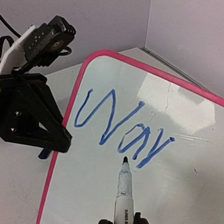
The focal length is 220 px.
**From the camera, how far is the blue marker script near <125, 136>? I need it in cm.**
18.7cm.

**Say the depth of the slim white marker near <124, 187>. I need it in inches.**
It's roughly 4.5in from the lens.

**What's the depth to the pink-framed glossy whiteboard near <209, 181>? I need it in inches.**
The camera is 6.0in from the pink-framed glossy whiteboard near <209, 181>.

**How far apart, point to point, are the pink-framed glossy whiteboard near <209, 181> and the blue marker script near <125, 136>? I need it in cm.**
Estimated: 8.1cm.

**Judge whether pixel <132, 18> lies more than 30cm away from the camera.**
Yes

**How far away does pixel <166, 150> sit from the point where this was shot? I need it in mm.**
Looks like 170mm.

